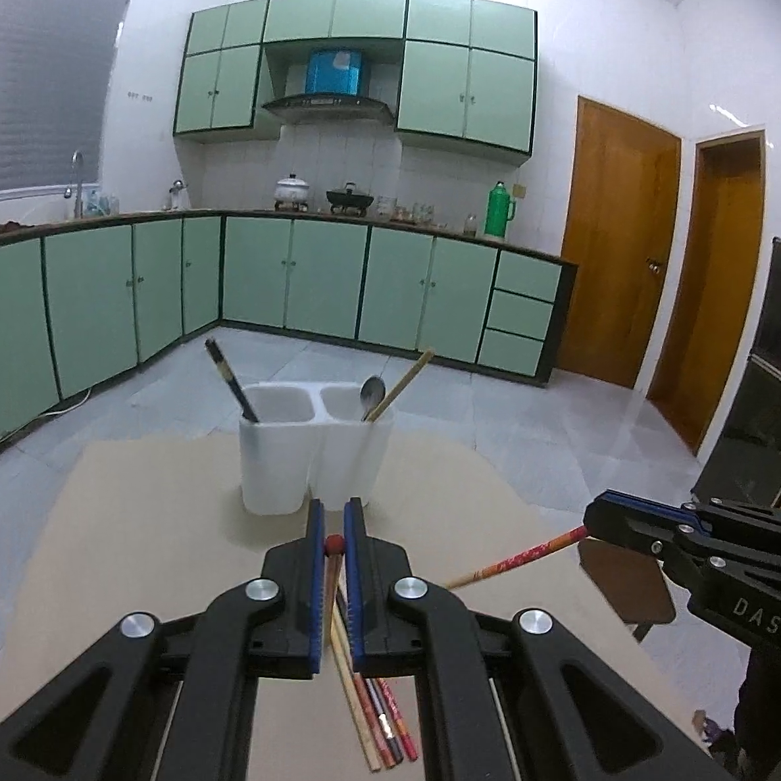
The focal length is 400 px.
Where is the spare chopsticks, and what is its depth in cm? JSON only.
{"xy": [385, 729], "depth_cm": 21.6}
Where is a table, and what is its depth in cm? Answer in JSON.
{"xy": [135, 551], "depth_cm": 33.9}
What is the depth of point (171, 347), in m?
2.185
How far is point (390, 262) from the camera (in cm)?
213.3
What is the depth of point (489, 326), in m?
2.120
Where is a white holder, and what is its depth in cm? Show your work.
Position in the image: (314, 458)
Endpoints: (239, 448), (387, 448)
Apparent size = 387 - 239 = 148 px
Physical size ≈ 14.4 cm
Depth = focal length * physical size / apparent size = 400 * 14.4 / 148 = 38.9 cm
